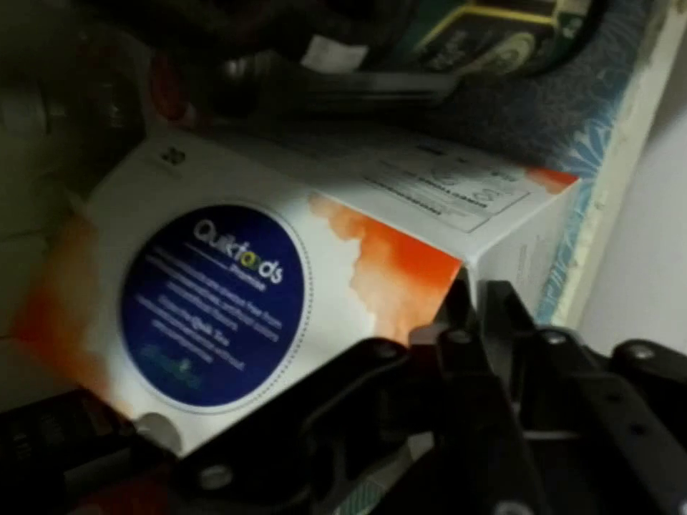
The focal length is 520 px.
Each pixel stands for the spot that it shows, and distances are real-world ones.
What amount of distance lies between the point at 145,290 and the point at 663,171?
28.5 centimetres

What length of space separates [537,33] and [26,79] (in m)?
0.304

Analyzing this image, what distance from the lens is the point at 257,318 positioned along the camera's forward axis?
0.180m

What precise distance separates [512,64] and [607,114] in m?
0.052

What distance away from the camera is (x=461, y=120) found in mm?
283

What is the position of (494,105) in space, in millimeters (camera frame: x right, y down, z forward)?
(77, -78, 264)

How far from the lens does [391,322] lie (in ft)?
0.527

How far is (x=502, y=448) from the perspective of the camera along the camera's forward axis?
0.081 metres

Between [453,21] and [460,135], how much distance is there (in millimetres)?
124

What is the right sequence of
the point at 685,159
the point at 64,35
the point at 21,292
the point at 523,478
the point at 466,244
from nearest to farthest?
the point at 523,478, the point at 466,244, the point at 685,159, the point at 64,35, the point at 21,292

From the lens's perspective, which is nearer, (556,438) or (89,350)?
(556,438)

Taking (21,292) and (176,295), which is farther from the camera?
(21,292)

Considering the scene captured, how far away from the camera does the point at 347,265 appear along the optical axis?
17.0 centimetres

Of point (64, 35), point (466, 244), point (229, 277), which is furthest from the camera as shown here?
point (64, 35)

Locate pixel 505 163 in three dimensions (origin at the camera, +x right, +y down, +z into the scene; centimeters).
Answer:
(7.8, -4.5, 24.7)

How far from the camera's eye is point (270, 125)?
0.249m

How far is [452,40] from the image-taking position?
0.173m

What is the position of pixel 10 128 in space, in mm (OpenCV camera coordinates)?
(-199, -78, 330)

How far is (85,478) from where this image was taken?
1.265 ft

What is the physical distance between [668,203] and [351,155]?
0.201 m

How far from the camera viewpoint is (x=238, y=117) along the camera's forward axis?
0.771ft

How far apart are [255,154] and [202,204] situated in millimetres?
28

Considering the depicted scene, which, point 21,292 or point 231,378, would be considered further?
point 21,292
